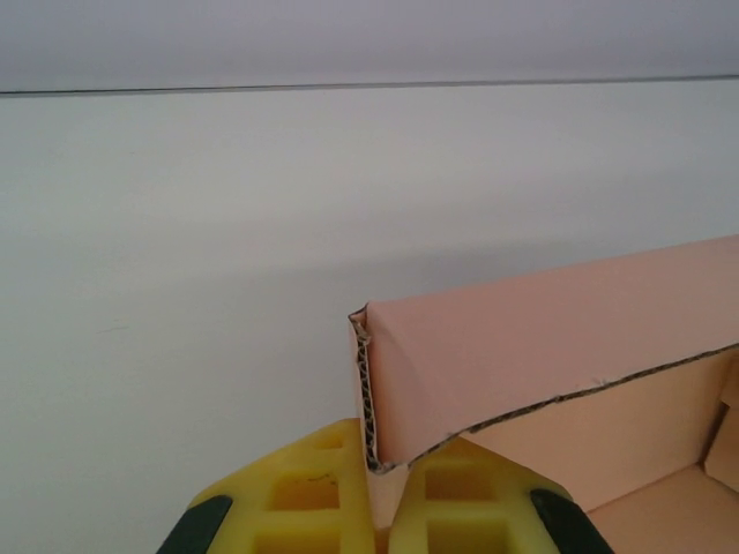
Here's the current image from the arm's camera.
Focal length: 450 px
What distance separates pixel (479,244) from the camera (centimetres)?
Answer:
34.5
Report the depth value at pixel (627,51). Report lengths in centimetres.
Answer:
50.3
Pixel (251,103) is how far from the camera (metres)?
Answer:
0.434
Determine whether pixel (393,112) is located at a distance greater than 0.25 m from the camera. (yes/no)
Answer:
yes
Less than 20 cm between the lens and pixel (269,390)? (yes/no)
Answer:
no
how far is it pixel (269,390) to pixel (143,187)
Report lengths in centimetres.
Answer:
20.3
